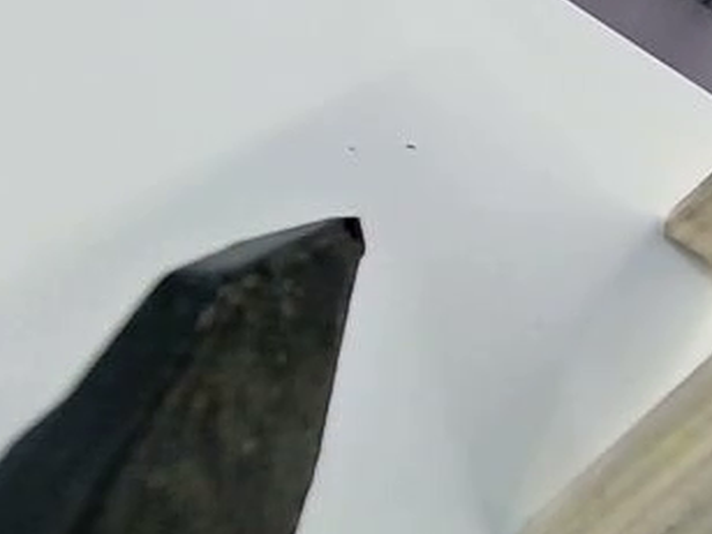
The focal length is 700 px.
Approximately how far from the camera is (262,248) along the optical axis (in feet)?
0.265

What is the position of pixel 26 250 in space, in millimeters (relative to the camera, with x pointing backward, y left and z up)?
(-189, 74, 5)

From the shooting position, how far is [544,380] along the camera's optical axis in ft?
0.702

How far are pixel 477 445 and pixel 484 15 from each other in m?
0.297

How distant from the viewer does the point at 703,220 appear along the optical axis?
0.949 feet

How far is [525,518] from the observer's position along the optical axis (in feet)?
0.591

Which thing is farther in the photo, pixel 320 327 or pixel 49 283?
pixel 49 283

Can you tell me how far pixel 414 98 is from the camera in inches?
12.09

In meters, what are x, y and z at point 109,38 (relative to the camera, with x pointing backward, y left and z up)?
(-0.261, 0.082, 0.079)

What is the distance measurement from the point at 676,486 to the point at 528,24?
0.348 m

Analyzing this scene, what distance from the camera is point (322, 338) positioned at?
92 mm

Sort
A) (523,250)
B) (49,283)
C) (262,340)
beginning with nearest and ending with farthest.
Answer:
(262,340), (49,283), (523,250)

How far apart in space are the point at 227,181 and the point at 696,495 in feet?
0.528

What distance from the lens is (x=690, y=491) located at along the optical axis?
136 mm

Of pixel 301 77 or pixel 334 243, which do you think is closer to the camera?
pixel 334 243

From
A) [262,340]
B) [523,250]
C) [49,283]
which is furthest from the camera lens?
[523,250]

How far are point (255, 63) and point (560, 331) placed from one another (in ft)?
0.510

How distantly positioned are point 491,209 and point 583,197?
5.8 centimetres

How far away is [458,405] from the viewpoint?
0.644ft

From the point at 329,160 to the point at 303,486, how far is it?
0.179 meters

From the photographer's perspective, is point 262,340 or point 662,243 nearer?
point 262,340

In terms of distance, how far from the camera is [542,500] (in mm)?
185

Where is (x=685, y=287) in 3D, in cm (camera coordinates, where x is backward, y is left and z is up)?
(-28.0, -14.0, -1.0)
